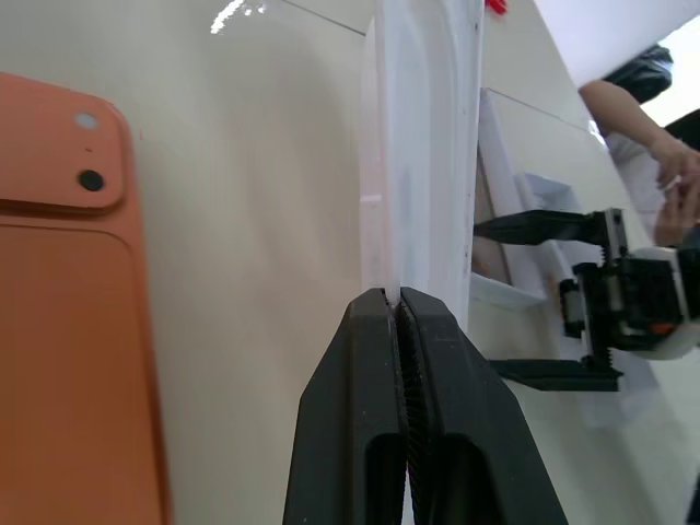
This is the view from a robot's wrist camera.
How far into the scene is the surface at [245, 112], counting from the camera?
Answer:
18.9 cm.
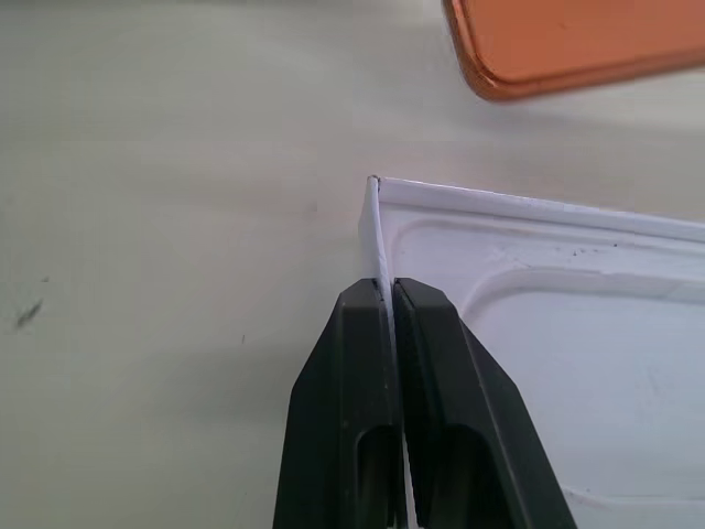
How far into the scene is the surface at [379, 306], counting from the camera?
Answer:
7.7 cm.
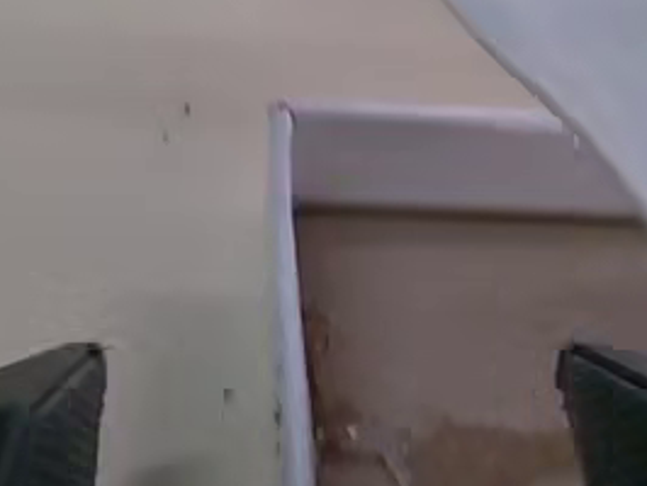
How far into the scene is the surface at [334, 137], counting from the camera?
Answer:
12.9 cm.
